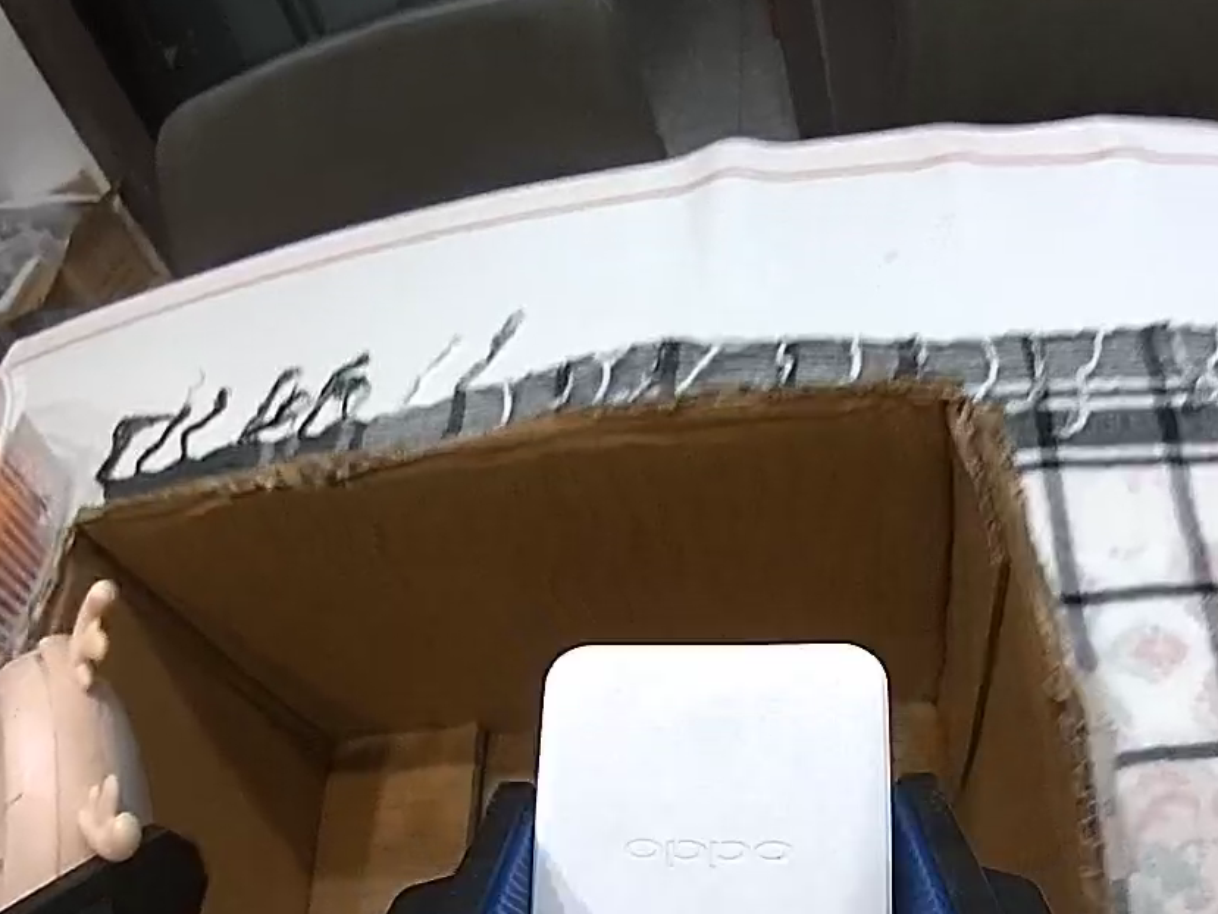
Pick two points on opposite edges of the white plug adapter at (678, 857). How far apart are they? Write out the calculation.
Actual size: about 4.2 cm
Endpoints: (535, 856), (889, 859)
Apparent size = sqrt((889 - 535)^2 + (859 - 856)^2) = 354 px
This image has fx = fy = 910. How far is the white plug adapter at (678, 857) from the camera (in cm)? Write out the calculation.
Distance = focal length * actual size / apparent size = 910 * 4.2 / 354 = 10.8 cm
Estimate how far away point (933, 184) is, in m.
0.440
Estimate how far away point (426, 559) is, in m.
0.212
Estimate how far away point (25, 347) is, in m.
0.592
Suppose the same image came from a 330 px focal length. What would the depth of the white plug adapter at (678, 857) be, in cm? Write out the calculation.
Distance = focal length * actual size / apparent size = 330 * 4.2 / 354 = 3.9 cm
